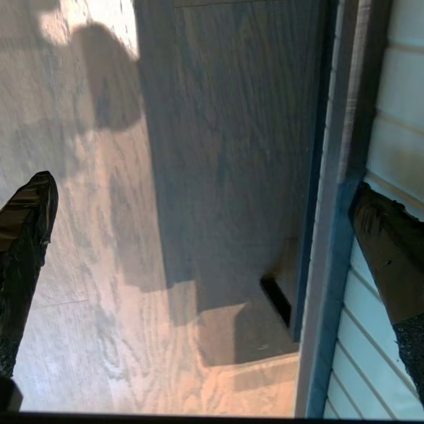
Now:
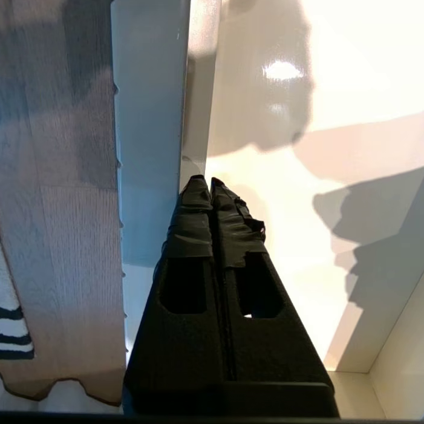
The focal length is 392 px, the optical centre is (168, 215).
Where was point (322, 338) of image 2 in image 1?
out of view
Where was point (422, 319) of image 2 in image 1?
out of view
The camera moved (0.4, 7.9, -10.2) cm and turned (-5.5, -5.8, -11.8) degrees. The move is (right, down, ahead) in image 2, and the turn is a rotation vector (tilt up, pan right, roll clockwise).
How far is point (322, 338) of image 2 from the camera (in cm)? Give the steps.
In image 1: out of view, so can't triangulate
Depth by eye ≈ 34.4 cm
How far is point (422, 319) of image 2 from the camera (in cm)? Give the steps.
In image 1: out of view, so can't triangulate
Depth by eye ≈ 29.6 cm
